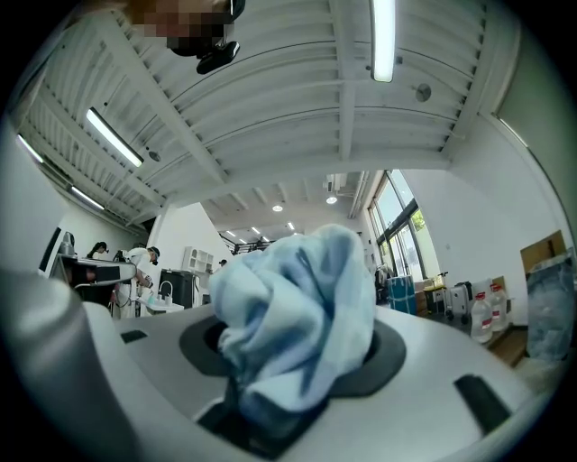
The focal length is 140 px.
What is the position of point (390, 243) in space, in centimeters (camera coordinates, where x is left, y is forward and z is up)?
(-396.2, 468.9, -47.9)

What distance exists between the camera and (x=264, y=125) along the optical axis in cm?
145.5

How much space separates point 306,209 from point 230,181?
5894 mm

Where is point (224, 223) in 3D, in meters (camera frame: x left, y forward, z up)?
(4.119, 8.027, 0.486)

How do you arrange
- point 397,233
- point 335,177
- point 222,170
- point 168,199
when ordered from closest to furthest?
point 222,170, point 168,199, point 397,233, point 335,177

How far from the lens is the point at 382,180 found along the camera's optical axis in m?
4.701

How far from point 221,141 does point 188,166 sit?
0.826 meters

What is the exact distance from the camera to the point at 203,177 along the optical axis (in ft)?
6.973

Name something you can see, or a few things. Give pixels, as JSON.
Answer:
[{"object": "bunched cloth", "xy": [303, 311]}]

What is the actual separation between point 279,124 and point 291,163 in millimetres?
594

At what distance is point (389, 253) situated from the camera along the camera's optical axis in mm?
4685

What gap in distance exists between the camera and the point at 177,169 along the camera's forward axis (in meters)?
1.863

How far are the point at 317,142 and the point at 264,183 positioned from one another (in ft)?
3.293

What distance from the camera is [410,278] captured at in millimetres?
2181

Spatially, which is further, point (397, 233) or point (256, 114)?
point (397, 233)

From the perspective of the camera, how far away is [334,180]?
5.661 meters

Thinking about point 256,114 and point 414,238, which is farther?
point 414,238

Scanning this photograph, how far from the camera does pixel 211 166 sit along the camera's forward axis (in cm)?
178.7
